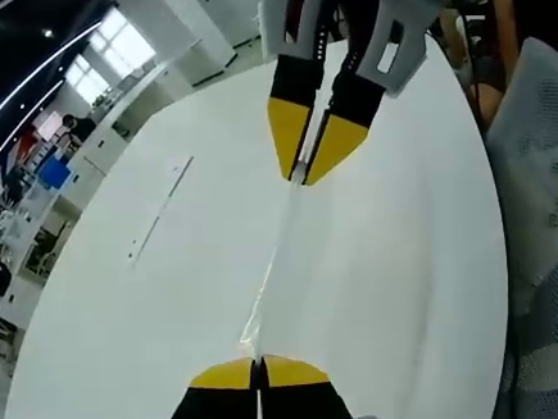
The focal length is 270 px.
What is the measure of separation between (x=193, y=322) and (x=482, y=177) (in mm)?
418

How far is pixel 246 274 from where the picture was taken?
34.0cm

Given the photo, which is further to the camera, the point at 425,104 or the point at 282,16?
the point at 425,104

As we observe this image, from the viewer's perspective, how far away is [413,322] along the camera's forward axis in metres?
0.216

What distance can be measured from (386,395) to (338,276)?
137 millimetres

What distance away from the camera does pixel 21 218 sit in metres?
1.348

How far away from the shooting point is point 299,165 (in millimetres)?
158

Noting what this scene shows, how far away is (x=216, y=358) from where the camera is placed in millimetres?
283

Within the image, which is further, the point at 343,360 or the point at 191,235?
the point at 191,235

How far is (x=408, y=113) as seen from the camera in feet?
1.241

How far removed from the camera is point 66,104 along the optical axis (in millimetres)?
4542

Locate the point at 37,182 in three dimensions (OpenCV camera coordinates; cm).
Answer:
(-196.8, -28.3, 158.0)

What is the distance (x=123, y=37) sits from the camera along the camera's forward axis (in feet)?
12.205

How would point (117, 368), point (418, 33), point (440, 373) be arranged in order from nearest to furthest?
1. point (418, 33)
2. point (440, 373)
3. point (117, 368)

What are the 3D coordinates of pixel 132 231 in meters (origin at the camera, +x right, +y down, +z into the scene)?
(-0.337, 0.046, 0.563)

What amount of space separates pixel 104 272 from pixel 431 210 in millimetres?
647

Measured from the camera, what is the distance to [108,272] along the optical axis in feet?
1.694

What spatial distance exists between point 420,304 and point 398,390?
3.26 inches

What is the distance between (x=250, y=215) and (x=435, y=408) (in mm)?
343

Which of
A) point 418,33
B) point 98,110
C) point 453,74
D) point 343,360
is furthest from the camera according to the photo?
point 98,110

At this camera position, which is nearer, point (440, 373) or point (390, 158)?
point (440, 373)

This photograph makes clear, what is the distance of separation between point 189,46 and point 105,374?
372.1 centimetres

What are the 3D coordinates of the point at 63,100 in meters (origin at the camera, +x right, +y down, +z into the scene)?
(-4.898, -2.730, 4.484)
